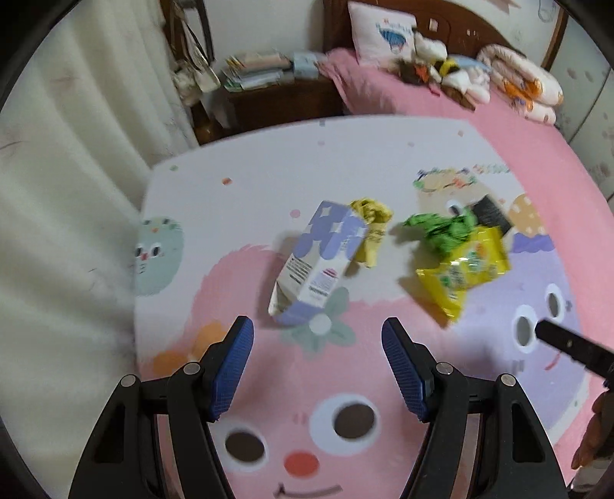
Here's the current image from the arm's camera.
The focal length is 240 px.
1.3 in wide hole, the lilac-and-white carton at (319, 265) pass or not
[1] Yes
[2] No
[2]
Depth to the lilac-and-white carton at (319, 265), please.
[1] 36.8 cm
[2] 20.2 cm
[2]
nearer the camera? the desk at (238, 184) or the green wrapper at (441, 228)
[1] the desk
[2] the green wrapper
[2]
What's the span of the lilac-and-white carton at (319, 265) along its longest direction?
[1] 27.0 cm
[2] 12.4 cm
[2]
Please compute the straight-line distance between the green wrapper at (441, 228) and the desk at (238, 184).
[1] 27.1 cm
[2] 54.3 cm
[1]
